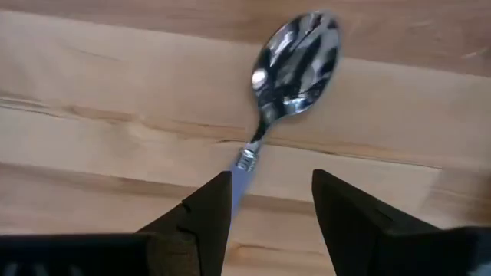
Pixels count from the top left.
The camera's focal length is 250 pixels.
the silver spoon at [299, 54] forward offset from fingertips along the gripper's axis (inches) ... 1.0
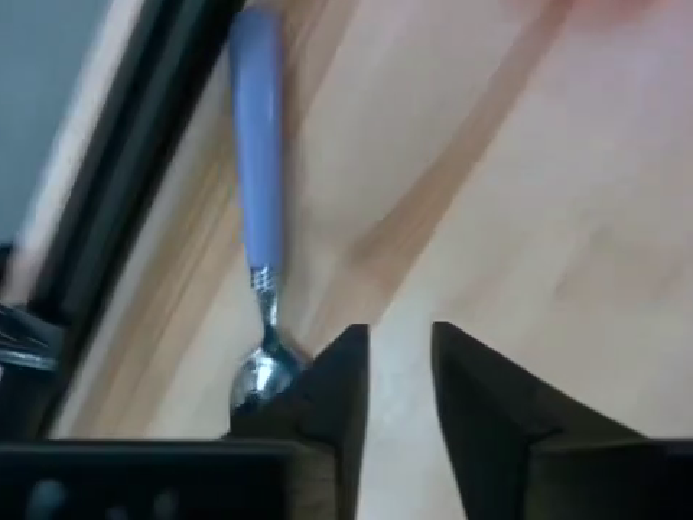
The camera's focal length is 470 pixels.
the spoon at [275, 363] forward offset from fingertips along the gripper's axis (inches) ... 2.2
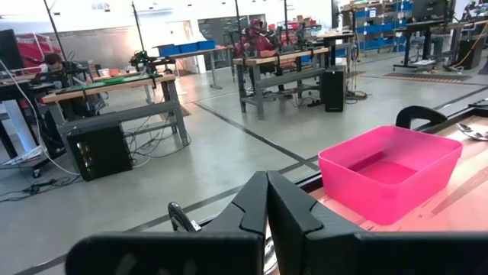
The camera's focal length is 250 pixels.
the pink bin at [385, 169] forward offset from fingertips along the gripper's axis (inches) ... 11.7
